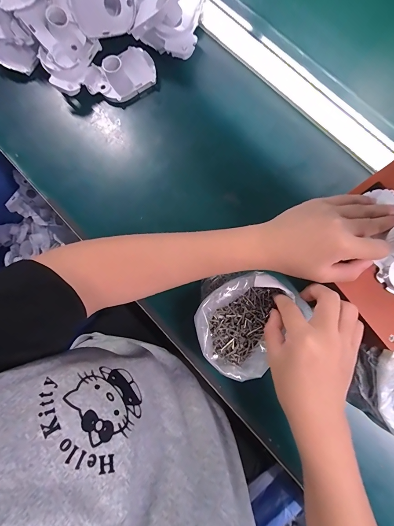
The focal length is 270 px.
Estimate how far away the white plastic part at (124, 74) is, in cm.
39.2
